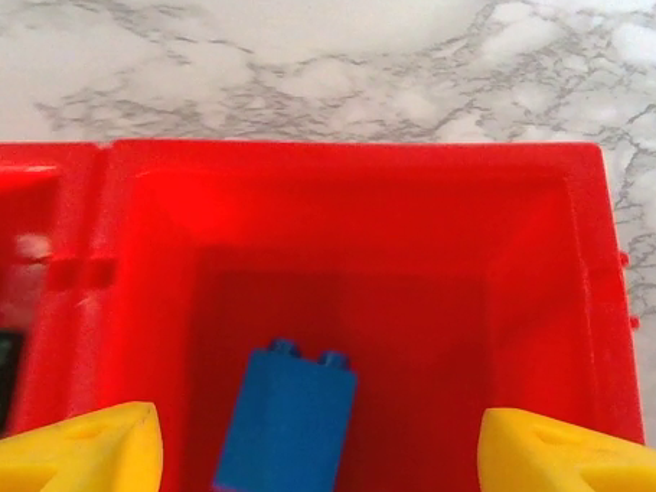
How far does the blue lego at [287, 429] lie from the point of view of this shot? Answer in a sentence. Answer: Seen from the camera, the blue lego at [287, 429] lies at a depth of 157 mm.
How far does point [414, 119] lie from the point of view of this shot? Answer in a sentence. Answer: Seen from the camera, point [414, 119] lies at a depth of 226 mm.
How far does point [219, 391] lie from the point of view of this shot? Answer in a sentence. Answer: Seen from the camera, point [219, 391] lies at a depth of 192 mm.
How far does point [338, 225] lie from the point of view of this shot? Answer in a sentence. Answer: Seen from the camera, point [338, 225] lies at a depth of 159 mm.
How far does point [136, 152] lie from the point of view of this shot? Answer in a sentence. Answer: Seen from the camera, point [136, 152] lies at a depth of 136 mm.
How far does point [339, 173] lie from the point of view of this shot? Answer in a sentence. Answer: Seen from the camera, point [339, 173] lies at a depth of 135 mm.
